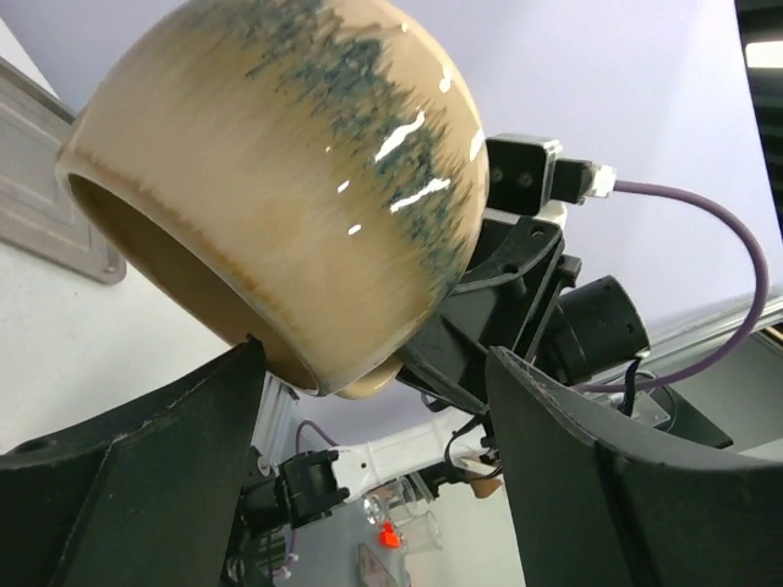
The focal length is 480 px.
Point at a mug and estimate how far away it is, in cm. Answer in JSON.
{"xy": [282, 184], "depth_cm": 8.5}
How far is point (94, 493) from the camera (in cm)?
6.7
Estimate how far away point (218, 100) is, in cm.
8.4
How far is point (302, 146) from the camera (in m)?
0.085
